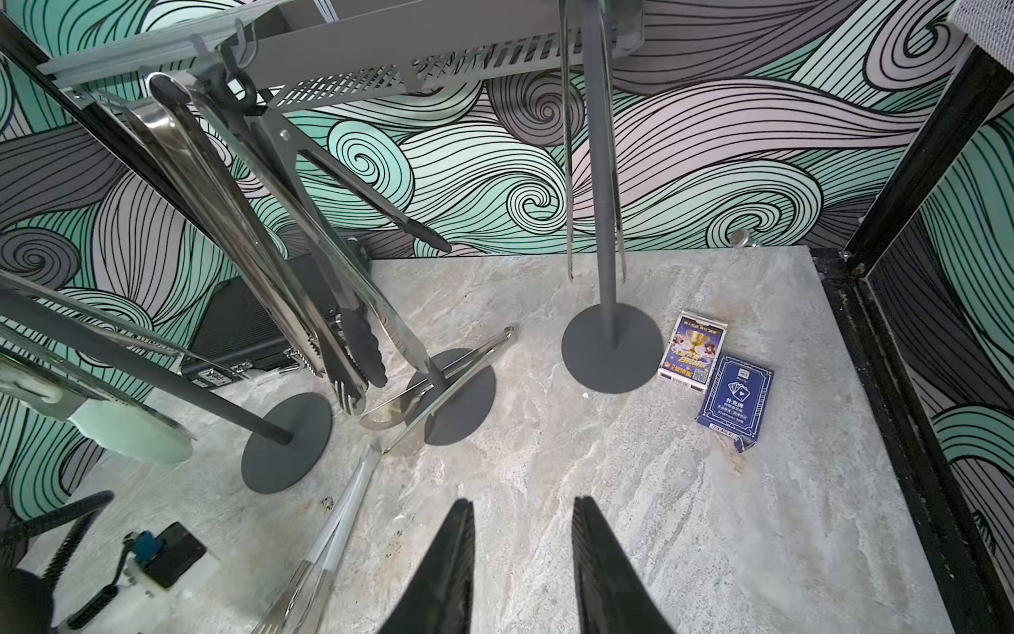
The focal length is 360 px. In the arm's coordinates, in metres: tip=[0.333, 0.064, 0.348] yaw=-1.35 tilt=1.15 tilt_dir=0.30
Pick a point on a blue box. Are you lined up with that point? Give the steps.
Blue box: pixel (741, 381)
Spot straight below the gripper: (580, 596)
Gap right in the picture ~ 0.214 m
Gap up in the picture ~ 0.194 m
Picture right, in the arm's axes = (cos(yaw), sin(yaw)) = (cos(-1.35), sin(-1.35)) = (0.219, -0.976)
Picture up, in the arm's axes = (-sin(yaw), cos(yaw)) = (0.976, 0.219)
Move = gap right * picture right + gap up * picture up = 0.214 * (0.219, -0.976) + 0.194 * (0.976, 0.219) = (0.236, -0.166) m
New position = tip + move = (0.333, 0.064) + (0.236, -0.166) = (0.569, -0.102) m
Length of the move = sqrt(0.236**2 + (-0.166)**2) = 0.289 m
Lined up (within 0.02 m)? 0.289 >= 0.02, so no
